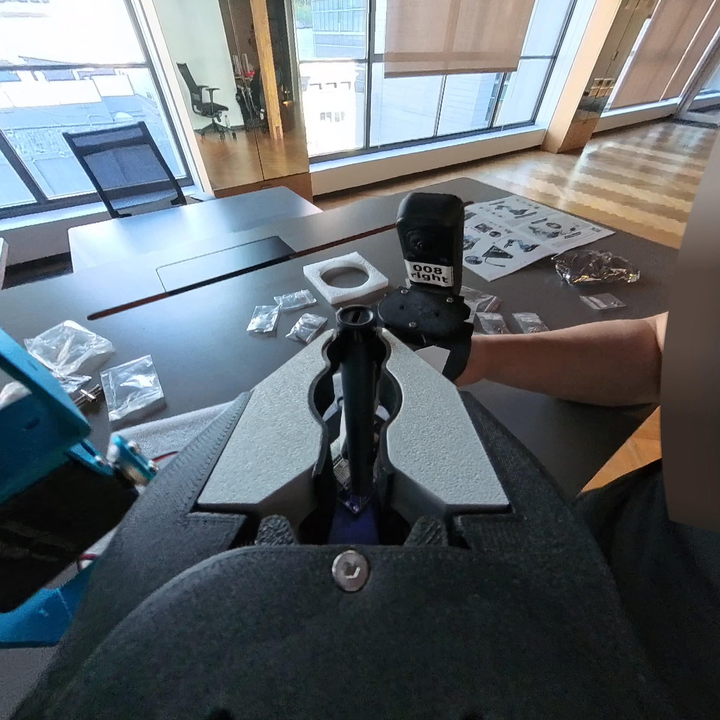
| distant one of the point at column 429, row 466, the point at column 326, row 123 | The point at column 326, row 123 |
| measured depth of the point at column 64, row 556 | 0.10 m |
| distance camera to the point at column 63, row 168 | 2.49 m |
